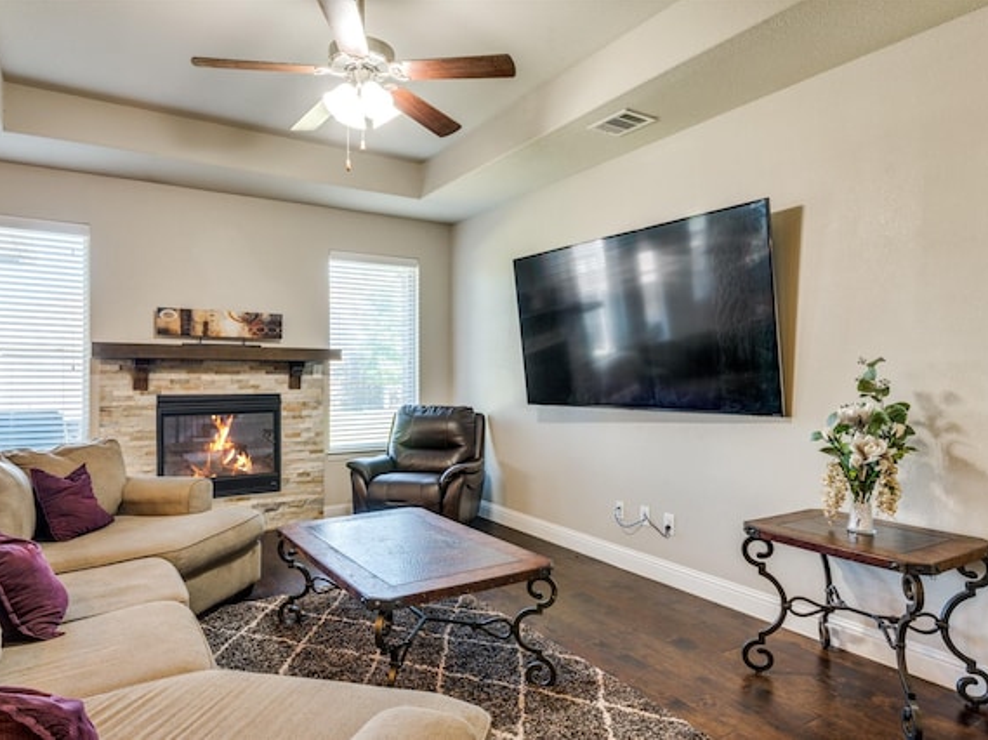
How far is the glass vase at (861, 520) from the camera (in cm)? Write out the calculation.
Edge pixels: (861, 502), (861, 535)
True size ~ 13.2 cm
Size in the image = 535 - 502 = 33 px
Focal length ~ 620 px
Distance = focal length * true size / size in the image = 620 * 13.2 / 33 = 248.0 cm
